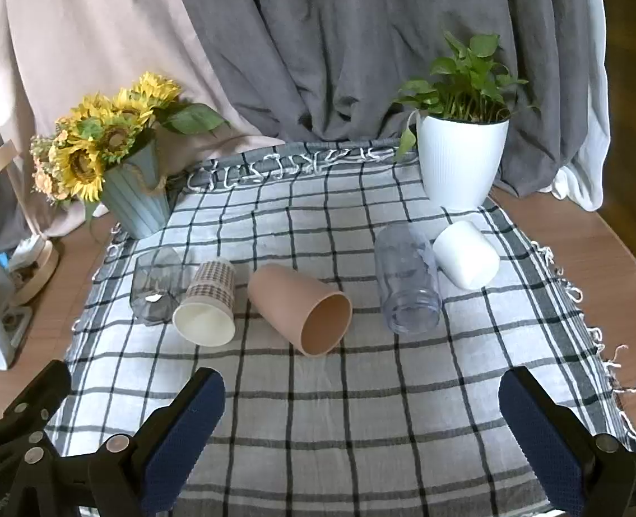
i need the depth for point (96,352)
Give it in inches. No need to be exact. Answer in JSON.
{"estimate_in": 16}
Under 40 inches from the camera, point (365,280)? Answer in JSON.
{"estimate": true}
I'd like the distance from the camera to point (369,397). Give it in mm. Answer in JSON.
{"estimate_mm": 320}
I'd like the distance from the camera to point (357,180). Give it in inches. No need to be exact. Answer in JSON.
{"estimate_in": 24}
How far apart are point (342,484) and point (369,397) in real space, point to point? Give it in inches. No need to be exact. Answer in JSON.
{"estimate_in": 4}
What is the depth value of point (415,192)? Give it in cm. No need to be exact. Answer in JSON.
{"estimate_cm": 56}
